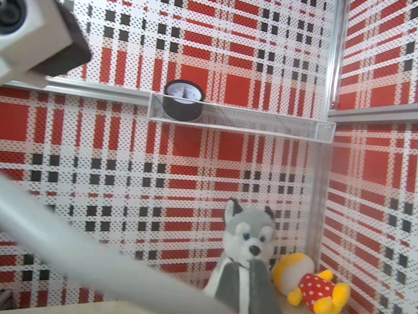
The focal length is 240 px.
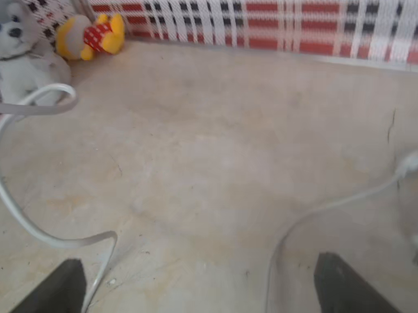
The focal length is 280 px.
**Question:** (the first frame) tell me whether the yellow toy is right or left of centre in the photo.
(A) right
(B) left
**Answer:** (A)

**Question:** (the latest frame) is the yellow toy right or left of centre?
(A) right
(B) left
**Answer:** (B)

